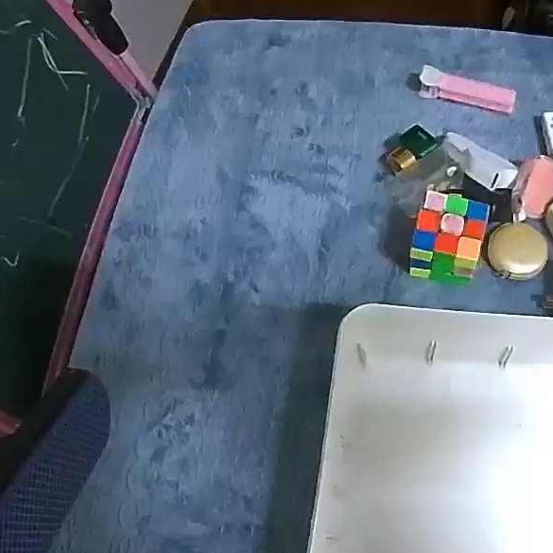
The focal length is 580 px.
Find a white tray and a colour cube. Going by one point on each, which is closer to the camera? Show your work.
White tray: pixel (477, 537), depth ≈ 36.5 cm
Colour cube: pixel (451, 221), depth ≈ 45.6 cm
Comparison: 36.5 < 45.6
Answer: white tray
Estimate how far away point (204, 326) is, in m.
0.467
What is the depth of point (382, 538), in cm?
36.9
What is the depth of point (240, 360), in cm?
45.0
